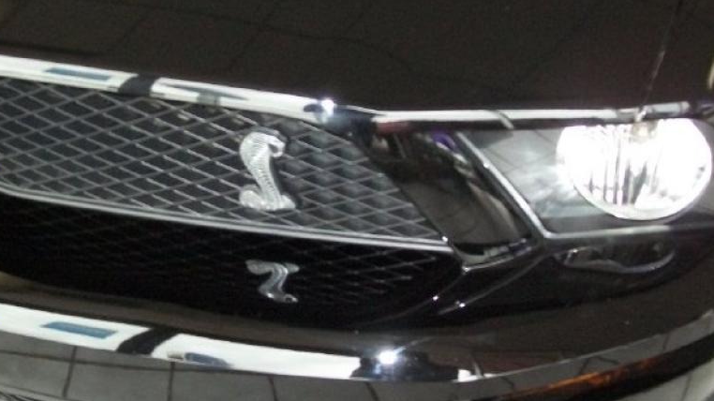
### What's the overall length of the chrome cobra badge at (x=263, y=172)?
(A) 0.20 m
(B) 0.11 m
B

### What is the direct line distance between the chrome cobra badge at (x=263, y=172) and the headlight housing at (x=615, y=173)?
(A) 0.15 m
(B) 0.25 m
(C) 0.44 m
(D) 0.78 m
C

